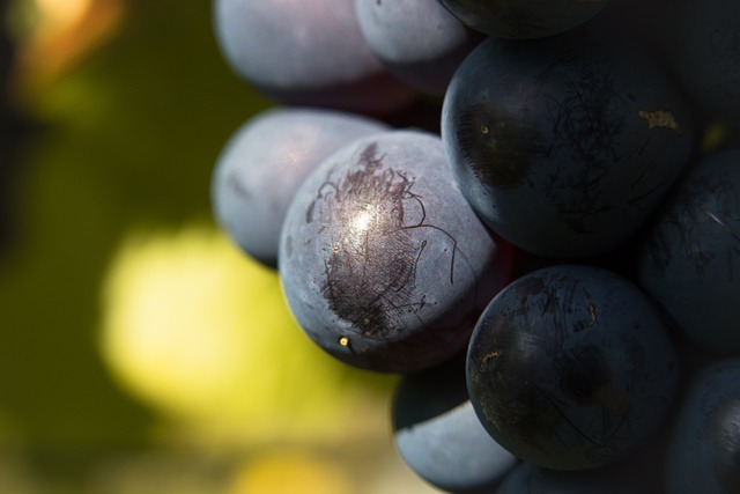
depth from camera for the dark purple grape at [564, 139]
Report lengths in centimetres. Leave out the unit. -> 10.1
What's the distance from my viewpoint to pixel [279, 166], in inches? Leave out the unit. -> 5.0
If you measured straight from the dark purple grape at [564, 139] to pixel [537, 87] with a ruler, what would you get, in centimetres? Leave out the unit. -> 0.4
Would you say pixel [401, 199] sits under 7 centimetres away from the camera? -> No
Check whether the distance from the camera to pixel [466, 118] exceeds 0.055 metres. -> Yes
